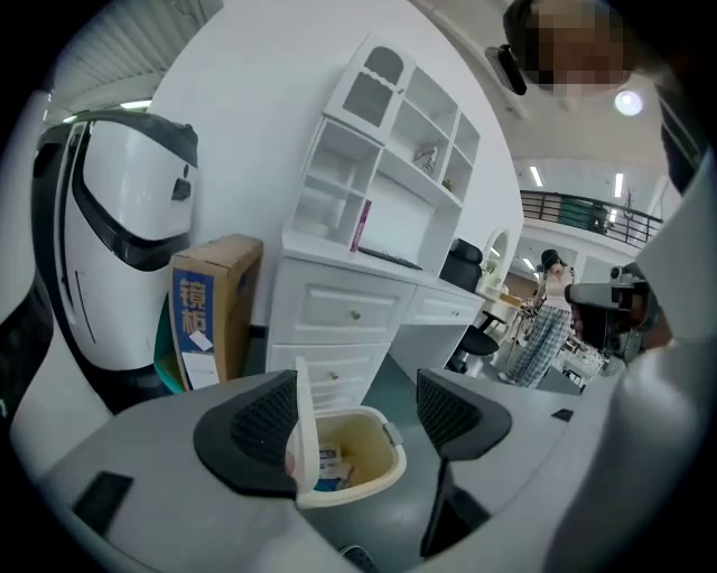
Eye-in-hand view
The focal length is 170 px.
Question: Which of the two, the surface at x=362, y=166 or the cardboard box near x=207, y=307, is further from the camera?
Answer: the surface at x=362, y=166

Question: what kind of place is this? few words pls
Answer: Indoor room with white furniture and robots

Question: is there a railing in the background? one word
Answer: Yes

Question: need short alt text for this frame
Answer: Fisheye gripper view over an open bin

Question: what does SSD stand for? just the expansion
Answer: Solid-state drive

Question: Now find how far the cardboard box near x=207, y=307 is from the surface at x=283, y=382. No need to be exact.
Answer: 44 centimeters

